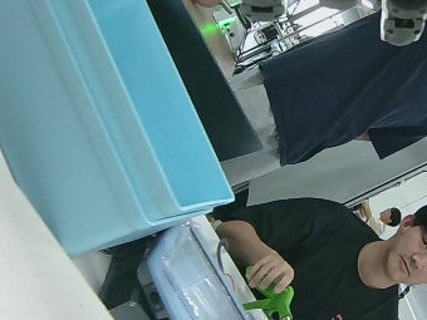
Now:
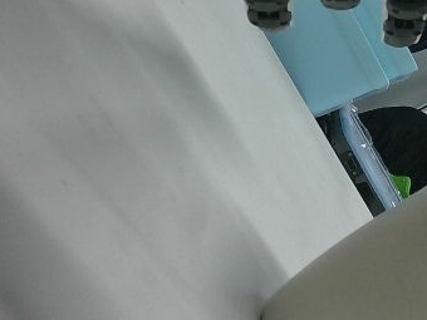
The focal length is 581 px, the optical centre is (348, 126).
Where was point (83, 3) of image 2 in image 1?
out of view
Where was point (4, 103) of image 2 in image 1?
out of view
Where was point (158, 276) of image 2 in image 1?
out of view
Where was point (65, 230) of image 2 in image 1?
out of view
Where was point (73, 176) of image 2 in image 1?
out of view
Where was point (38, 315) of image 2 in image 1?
out of view
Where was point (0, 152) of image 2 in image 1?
out of view
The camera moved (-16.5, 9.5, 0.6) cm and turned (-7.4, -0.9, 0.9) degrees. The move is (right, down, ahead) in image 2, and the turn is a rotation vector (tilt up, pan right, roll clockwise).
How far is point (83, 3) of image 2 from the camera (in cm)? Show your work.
Match in image 1: out of view, so can't triangulate
Depth: about 18.4 cm
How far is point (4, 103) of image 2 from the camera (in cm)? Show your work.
Match in image 1: out of view, so can't triangulate
Depth: about 12.3 cm
